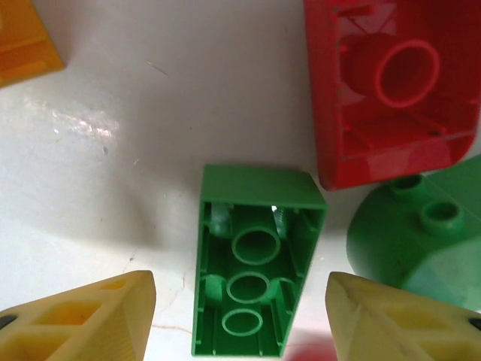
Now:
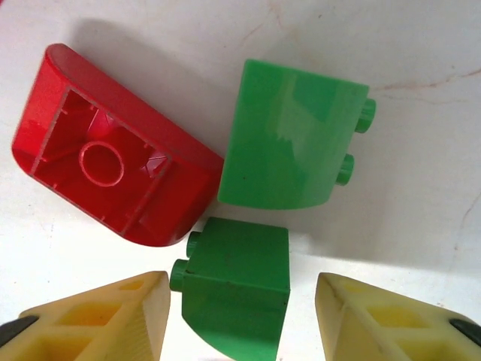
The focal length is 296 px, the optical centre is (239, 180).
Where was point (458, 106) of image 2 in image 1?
out of view
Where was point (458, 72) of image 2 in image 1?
out of view
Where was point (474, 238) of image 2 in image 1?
out of view
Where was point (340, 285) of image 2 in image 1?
on the gripper
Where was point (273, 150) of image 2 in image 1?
out of view
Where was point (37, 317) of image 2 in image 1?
on the gripper
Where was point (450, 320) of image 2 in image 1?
on the gripper
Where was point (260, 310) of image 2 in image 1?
out of view
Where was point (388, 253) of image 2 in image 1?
out of view
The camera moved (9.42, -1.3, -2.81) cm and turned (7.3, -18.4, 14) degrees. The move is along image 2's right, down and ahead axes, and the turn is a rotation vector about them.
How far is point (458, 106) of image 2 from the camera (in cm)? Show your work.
In image 1: out of view, so can't triangulate
Estimated depth ≈ 8.2 cm
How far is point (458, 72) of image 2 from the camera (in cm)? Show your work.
In image 1: out of view, so can't triangulate
Estimated depth ≈ 7.9 cm
